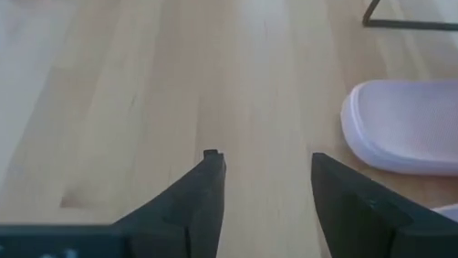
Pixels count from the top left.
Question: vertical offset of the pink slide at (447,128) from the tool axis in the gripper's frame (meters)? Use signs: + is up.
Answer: -0.035

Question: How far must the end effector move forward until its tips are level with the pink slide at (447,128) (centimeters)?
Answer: 13.8

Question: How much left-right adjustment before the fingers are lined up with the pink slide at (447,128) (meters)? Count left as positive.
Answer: -0.167

